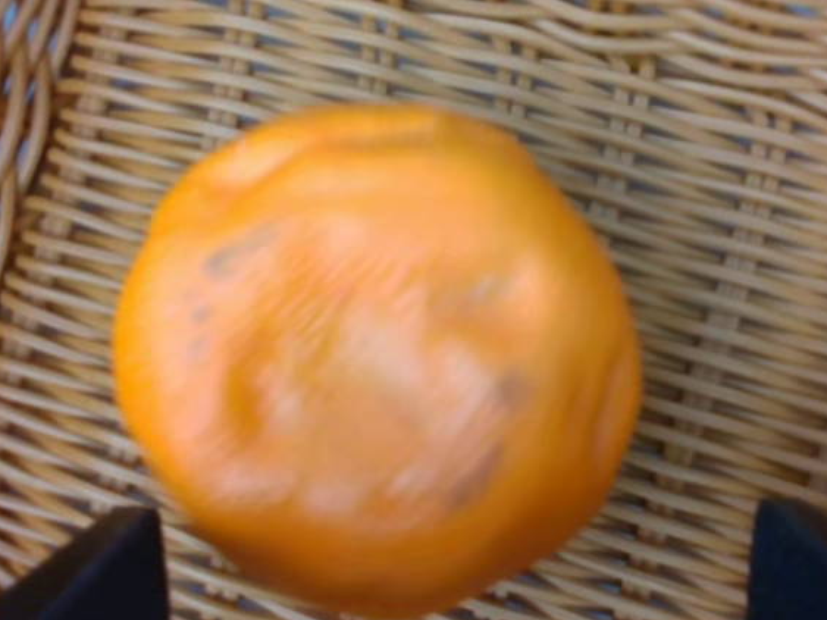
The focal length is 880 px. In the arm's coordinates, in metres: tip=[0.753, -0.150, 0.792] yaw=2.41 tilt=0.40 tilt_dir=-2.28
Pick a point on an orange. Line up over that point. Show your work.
Orange: pixel (376, 350)
Where the gripper would land: (466, 551)
Gap right in the picture: about -0.011 m
Gap up in the picture: about 0.028 m
Picture right, in the arm's axes = (cos(yaw), sin(yaw)) = (cos(2.41), sin(2.41)) = (-0.744, 0.668)
Picture up, in the arm's axes = (-sin(yaw), cos(yaw)) = (-0.668, -0.744)
Move = gap right * picture right + gap up * picture up = -0.011 * (-0.744, 0.668) + 0.028 * (-0.668, -0.744) = (-0.011, -0.028) m
New position = tip + move = (0.753, -0.150) + (-0.011, -0.028) = (0.742, -0.178) m
Length of the move = sqrt((-0.011)^2 + (-0.028)^2) = 0.030 m
Lined up already (within 0.02 m)? 0.030 >= 0.02, so no
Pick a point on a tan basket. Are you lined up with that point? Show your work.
Tan basket: pixel (713, 105)
Where the gripper would land: (466, 551)
Gap right in the picture: about 0.047 m
Gap up in the picture: about 0.070 m
Picture right, in the arm's axes = (cos(yaw), sin(yaw)) = (cos(2.41), sin(2.41)) = (-0.744, 0.668)
Picture up, in the arm's axes = (-sin(yaw), cos(yaw)) = (-0.668, -0.744)
Move = gap right * picture right + gap up * picture up = 0.047 * (-0.744, 0.668) + 0.070 * (-0.668, -0.744) = (-0.082, -0.021) m
New position = tip + move = (0.753, -0.150) + (-0.082, -0.021) = (0.671, -0.171) m
Length of the move = sqrt((-0.082)^2 + (-0.021)^2) = 0.085 m
Lined up (within 0.02 m)? 0.085 >= 0.02, so no
